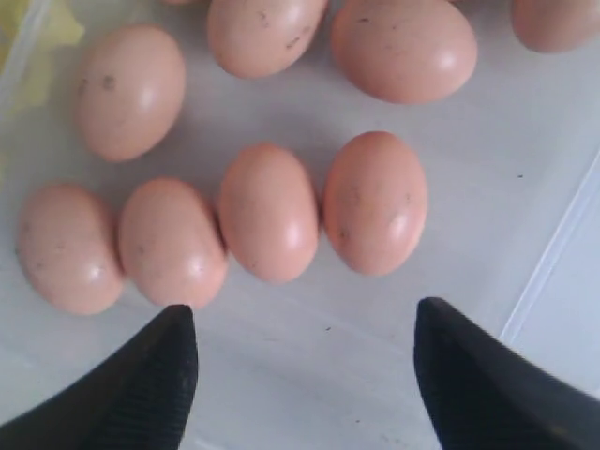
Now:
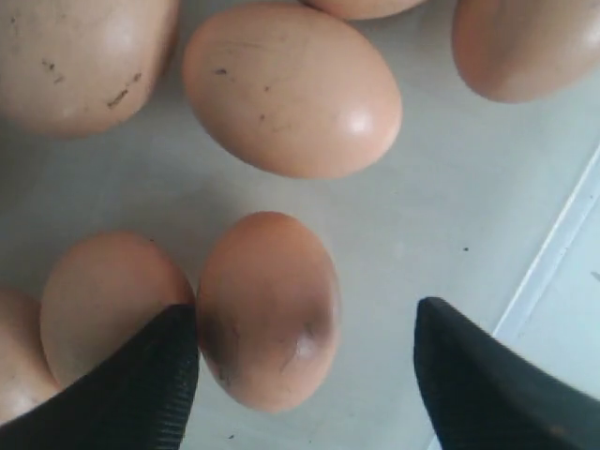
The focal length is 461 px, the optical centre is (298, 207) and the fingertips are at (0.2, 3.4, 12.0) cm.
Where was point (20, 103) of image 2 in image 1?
[236, 42]
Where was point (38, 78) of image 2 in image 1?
[254, 23]
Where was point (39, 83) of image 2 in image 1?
[253, 27]
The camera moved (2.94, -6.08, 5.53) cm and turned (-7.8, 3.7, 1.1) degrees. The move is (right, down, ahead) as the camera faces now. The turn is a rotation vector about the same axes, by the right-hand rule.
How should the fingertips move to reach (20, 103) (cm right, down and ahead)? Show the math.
Same point in image 1: (236, 42)
Lens distortion: small
Without the rotation = (236, 42) rotated by (7.8, -3.7, -1.1) degrees = (196, -34)
Disparity in x = 196 - 20 = 176 px
Pixels from centre = 196 - 298 = -102 px
Depth = (focal length * move right - pixels from centre * move ahead) / disparity = (461 * 2.94 - (-102) * 5.53) / 176 = (1355.34 - (-564.06)) / 176 = 1919.4 / 176 = 10.9 cm
Right of the camera = (x - centre x) * depth / focal length = (20 - 298) * 10.9 / 461 = -6.6 cm
Down from the camera = (y - centre y) * depth / focal length = (103 - 207) * 10.9 / 461 = -2.5 cm
Offset = (right, down, depth) - fingertips = (-6.6, -2.5, 10.9) - (0.2, 3.4, 12.0) = (-6.8, -5.9, -1.1) cm
Between the fingers? no
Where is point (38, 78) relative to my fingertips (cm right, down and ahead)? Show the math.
Same point in image 1: (254, 23)
Lens distortion: small
Without the rotation = (254, 23) rotated by (7.8, -3.7, -1.1) degrees = (215, -55)
Disparity in x = 215 - 38 = 177 px
Pixels from centre = 215 - 298 = -83 px
Depth = (focal length * move right - pixels from centre * move ahead) / disparity = (461 * 2.94 - (-83) * 5.53) / 177 = (1355.34 - (-458.99)) / 177 = 1814.33 / 177 = 10.3 cm
Right of the camera = (x - centre x) * depth / focal length = (38 - 298) * 10.3 / 461 = -5.8 cm
Down from the camera = (y - centre y) * depth / focal length = (78 - 207) * 10.3 / 461 = -2.9 cm
Offset = (right, down, depth) - fingertips = (-5.8, -2.9, 10.3) - (0.2, 3.4, 12.0) = (-6.0, -6.3, -1.7) cm
Between the fingers? no
